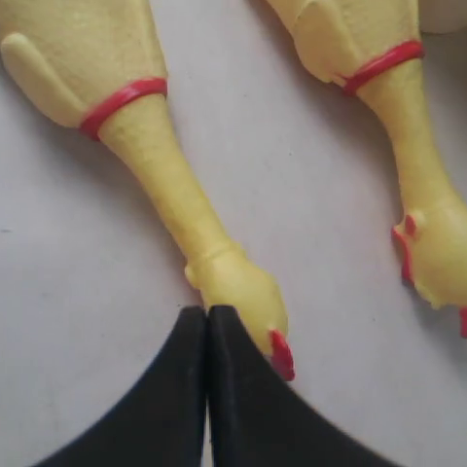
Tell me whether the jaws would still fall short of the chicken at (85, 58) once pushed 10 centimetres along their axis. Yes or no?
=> Yes
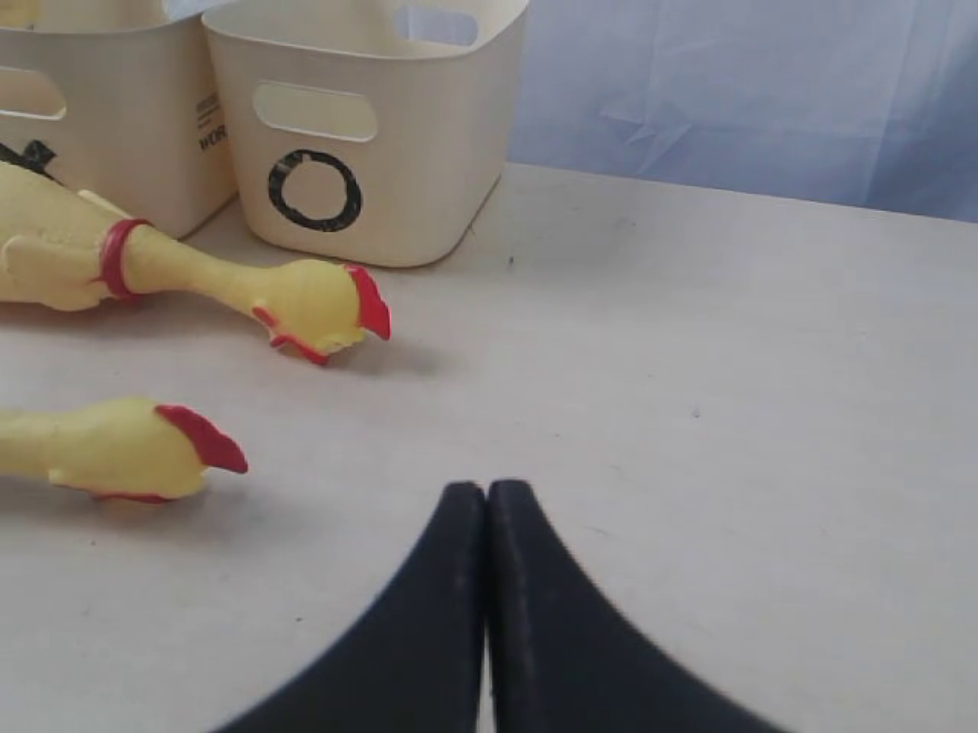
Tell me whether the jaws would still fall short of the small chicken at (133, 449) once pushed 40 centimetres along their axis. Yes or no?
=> No
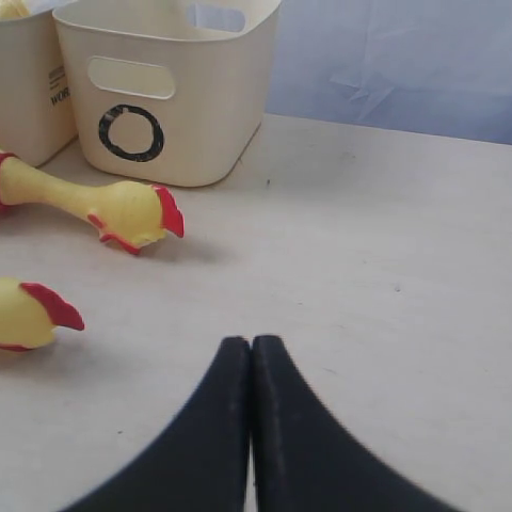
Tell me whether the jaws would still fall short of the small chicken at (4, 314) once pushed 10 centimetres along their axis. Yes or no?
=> Yes
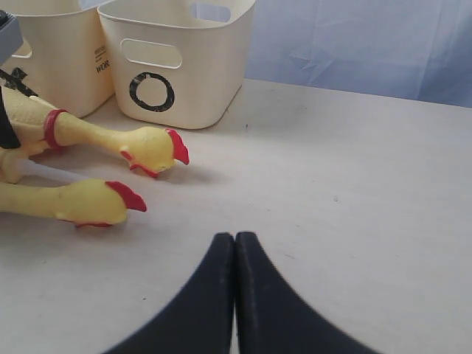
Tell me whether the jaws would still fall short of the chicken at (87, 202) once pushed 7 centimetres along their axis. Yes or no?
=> Yes
